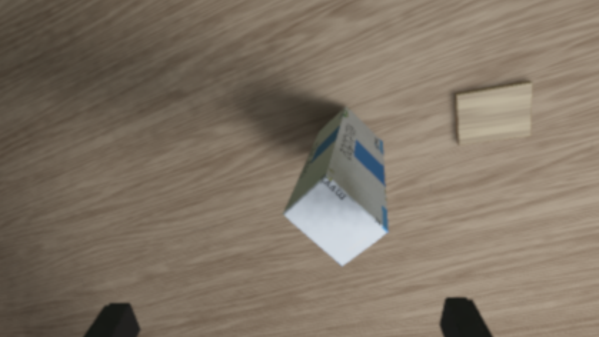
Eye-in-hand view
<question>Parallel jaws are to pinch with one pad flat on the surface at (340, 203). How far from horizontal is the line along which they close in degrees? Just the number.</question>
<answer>89</answer>
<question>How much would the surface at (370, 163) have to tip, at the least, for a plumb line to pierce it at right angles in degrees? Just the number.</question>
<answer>90</answer>
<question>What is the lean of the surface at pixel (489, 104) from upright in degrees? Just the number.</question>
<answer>90</answer>
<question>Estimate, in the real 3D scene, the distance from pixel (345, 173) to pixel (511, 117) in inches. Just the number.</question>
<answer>6.1</answer>
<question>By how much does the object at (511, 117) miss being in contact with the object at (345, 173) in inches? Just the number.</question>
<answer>2.2</answer>
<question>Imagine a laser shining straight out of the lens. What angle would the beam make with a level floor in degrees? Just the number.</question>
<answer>64</answer>
